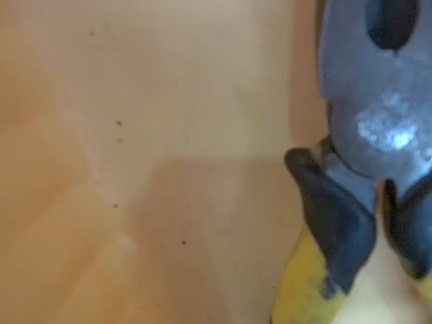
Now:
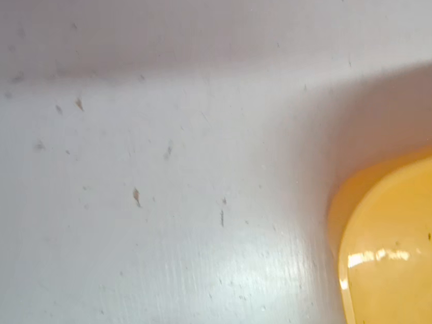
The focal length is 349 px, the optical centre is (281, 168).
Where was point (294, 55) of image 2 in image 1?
out of view
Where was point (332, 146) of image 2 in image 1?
out of view
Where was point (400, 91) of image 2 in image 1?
out of view
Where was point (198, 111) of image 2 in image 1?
out of view
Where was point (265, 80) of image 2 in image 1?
out of view
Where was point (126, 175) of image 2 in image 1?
out of view
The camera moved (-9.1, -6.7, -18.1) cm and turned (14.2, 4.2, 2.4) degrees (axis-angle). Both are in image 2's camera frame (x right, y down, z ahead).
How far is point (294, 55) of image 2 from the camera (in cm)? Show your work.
Match in image 1: out of view, so can't triangulate
Depth by eye ≈ 22.5 cm
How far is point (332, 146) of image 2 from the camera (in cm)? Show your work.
Match in image 1: out of view, so can't triangulate
Depth by eye ≈ 23.8 cm
